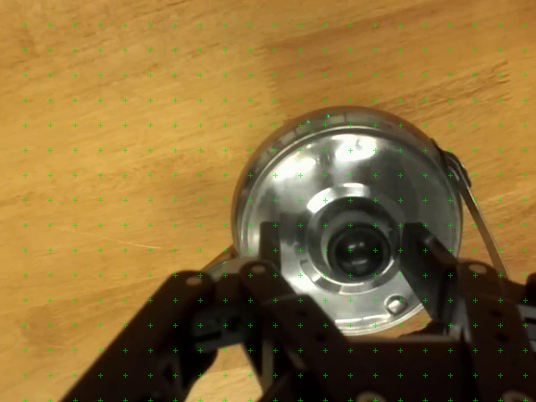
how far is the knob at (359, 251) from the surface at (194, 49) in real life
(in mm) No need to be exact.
~158 mm
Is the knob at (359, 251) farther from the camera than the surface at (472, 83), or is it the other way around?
the surface at (472, 83)
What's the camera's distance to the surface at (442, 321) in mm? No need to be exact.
~133 mm
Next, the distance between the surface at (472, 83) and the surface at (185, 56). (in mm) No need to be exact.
~168 mm
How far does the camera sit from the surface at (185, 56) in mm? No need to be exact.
~244 mm
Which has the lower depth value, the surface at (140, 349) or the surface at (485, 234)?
the surface at (140, 349)
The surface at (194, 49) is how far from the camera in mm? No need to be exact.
~243 mm
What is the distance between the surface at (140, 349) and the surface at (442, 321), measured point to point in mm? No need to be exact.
~95 mm
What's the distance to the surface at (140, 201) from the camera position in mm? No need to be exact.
~265 mm
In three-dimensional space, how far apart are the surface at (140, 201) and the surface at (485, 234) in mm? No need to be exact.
~215 mm
